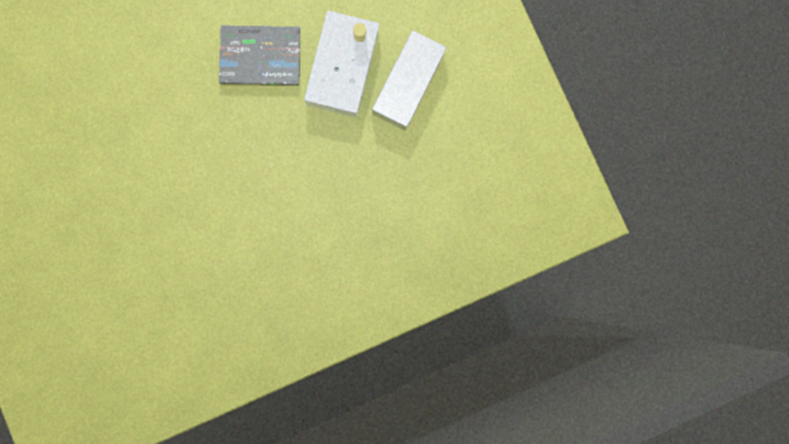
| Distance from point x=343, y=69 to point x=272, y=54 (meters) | 0.10 |
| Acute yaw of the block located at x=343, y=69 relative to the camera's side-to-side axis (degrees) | 76 |
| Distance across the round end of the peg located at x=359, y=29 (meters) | 0.02 |
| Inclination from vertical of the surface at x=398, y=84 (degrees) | 90 |
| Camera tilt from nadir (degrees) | 5 |
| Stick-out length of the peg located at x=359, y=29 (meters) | 0.03 |
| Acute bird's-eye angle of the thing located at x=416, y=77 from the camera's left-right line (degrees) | 64 |
